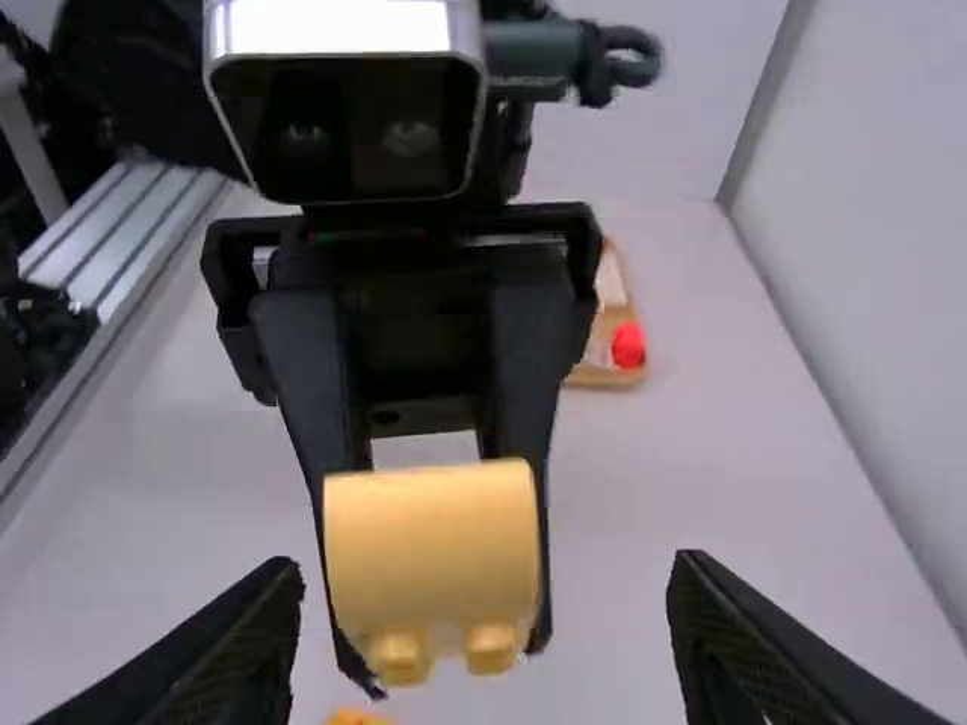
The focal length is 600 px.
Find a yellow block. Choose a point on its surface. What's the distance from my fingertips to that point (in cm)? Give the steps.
Where the fingertips would meet: pixel (489, 586), depth ≈ 9.5 cm
Yellow block: pixel (431, 547), depth ≈ 8.8 cm
Forward = object depth - fingertip depth = 8.8 - 9.5 = -0.7 cm
Right of the fingertips ≈ -0.9 cm
Down from the fingertips ≈ -0.8 cm
Distance = sqrt(forward^2 + right^2 + down^2) = sqrt((-0.7)^2 + (-0.9)^2 + (-0.8)^2) = 1.4 cm
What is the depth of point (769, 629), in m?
0.066
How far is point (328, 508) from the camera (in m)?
0.089
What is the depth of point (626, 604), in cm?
40.6
